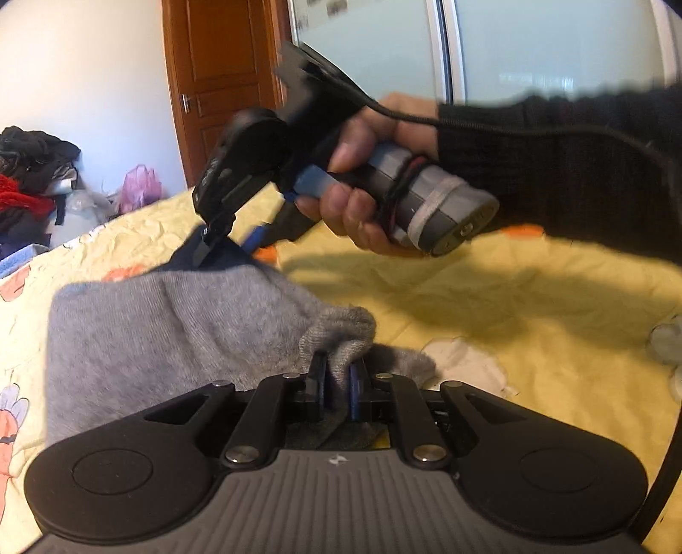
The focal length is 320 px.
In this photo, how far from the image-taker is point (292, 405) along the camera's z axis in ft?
0.301

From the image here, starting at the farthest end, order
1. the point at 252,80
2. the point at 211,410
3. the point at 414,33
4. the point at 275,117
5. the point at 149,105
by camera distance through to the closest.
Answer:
the point at 252,80, the point at 149,105, the point at 414,33, the point at 275,117, the point at 211,410

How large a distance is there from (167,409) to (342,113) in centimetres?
17.5

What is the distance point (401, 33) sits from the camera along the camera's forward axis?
2.431 ft

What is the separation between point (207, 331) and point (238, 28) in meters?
2.680

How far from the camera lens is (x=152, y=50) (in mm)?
1524

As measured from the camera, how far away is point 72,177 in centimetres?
141.9

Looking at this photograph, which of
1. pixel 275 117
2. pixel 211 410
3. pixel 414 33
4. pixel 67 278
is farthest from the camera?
pixel 414 33

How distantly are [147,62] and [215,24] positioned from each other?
58.7cm

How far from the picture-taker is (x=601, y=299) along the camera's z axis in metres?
0.193

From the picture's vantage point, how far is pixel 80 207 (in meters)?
1.320

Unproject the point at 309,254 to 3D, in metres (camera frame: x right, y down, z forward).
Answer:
(-0.027, -0.029, 0.311)

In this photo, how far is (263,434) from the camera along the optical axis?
66 mm

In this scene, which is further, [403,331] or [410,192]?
[403,331]

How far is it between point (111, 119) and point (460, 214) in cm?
241.7

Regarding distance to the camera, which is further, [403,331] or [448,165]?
[403,331]

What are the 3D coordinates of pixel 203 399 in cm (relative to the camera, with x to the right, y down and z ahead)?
(-3.9, 3.4, 8.3)

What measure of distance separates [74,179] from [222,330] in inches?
82.79

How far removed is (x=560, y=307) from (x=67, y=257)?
687 mm

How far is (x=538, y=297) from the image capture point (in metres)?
0.211

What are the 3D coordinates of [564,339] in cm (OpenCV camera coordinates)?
(15.0, 3.7, 16.9)

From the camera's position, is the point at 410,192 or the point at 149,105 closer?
the point at 410,192

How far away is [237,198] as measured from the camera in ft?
0.668
